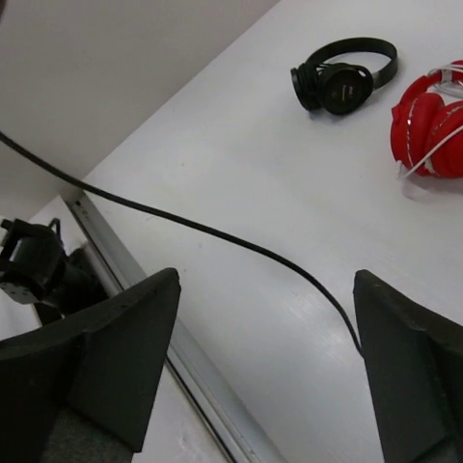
Prompt: The ear cup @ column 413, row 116 stays where it is. Does the headphones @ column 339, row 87 need to be moved left or right to reach it?
Response: Right

Prompt: Does a forward translation of 7 inches leave the gripper's fingertips short of the point level with the ear cup? (yes/no)
Response: Yes

